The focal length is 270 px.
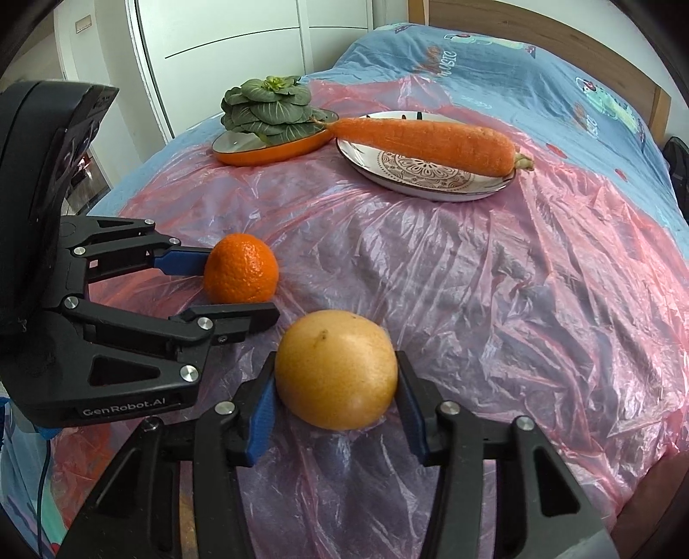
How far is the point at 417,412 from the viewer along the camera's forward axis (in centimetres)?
7.5

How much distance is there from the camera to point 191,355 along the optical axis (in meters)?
0.090

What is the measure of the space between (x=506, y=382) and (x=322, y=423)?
91 millimetres

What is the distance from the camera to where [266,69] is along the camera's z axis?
0.773 m

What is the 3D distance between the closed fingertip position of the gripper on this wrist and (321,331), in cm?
4.4

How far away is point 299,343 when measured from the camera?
92 millimetres

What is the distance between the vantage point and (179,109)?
615mm

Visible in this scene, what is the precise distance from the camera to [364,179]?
8.59 inches

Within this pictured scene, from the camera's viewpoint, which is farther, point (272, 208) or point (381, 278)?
point (272, 208)

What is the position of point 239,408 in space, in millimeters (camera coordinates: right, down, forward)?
(-31, 38, 75)

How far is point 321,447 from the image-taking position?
0.106 metres

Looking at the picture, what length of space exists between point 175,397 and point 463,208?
0.217m

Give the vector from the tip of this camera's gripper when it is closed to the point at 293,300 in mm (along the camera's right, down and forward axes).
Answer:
(-26, -30, 23)

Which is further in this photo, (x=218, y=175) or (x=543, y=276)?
(x=218, y=175)

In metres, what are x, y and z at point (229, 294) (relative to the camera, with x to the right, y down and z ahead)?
(-0.055, 0.003, 0.128)

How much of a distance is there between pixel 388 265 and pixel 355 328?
0.075 metres

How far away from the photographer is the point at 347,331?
91 millimetres

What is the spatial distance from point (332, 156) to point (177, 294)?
0.198m

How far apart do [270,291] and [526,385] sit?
0.144 metres

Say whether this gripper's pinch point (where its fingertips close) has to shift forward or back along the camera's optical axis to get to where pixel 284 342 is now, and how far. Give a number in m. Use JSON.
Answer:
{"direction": "back", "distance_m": 0.030}

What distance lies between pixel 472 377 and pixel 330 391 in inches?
2.88

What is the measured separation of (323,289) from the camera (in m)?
0.156

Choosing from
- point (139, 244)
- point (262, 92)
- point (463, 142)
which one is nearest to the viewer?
point (139, 244)

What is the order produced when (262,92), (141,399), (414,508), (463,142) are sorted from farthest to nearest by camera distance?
(262,92) > (463,142) > (414,508) > (141,399)

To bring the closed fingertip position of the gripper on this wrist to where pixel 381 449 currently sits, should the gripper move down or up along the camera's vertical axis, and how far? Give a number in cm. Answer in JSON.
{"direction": "down", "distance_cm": 3.6}

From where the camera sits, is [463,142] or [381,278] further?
[463,142]

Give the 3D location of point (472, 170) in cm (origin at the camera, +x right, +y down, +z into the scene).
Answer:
(12.7, -11.1, 20.6)
